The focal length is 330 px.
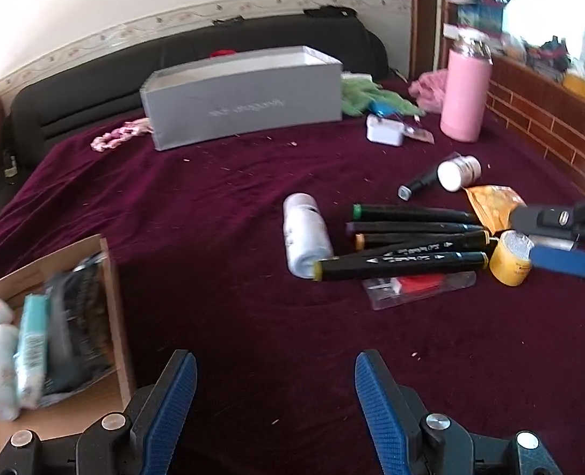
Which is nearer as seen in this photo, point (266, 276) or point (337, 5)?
point (266, 276)

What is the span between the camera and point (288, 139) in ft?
1.475

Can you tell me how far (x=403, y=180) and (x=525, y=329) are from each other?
0.217 m

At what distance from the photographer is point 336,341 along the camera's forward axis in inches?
8.52

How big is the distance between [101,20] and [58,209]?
1426 millimetres

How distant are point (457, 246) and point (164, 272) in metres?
0.254

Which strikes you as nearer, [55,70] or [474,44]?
[474,44]

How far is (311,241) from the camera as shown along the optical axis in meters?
0.247

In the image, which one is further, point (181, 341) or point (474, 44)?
point (474, 44)

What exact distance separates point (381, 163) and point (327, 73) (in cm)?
16.1

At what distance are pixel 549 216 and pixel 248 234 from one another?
0.797 feet

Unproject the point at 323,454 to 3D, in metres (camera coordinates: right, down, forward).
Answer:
(0.019, 0.122, 0.158)

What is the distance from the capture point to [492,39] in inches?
36.72

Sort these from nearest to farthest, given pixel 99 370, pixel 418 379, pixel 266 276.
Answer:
1. pixel 99 370
2. pixel 418 379
3. pixel 266 276

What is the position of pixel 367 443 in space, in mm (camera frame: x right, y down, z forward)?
(46, 118, 162)

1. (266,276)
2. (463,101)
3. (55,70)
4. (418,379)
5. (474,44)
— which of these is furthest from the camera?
(55,70)

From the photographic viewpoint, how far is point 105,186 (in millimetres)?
389

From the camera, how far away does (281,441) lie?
0.539 feet

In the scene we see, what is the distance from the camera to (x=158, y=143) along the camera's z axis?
43.9cm

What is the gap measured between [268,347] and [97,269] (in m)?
0.151

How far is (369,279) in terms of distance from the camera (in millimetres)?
252

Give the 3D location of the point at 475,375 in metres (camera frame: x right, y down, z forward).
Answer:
(0.128, 0.091, 0.188)

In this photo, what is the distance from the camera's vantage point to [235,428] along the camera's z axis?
0.562ft
